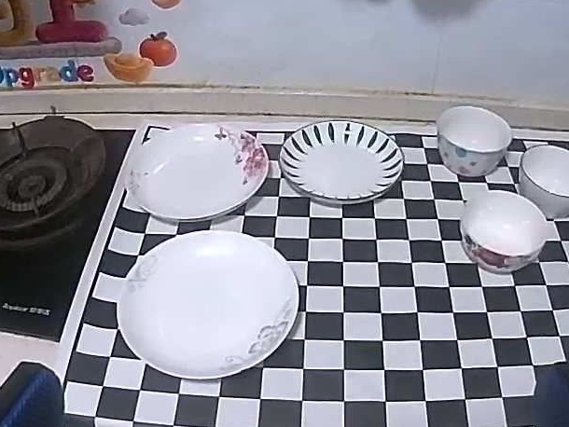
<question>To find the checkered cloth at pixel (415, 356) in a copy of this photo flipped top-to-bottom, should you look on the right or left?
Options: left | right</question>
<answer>right</answer>
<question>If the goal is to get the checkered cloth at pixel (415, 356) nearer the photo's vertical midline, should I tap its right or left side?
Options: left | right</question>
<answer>right</answer>
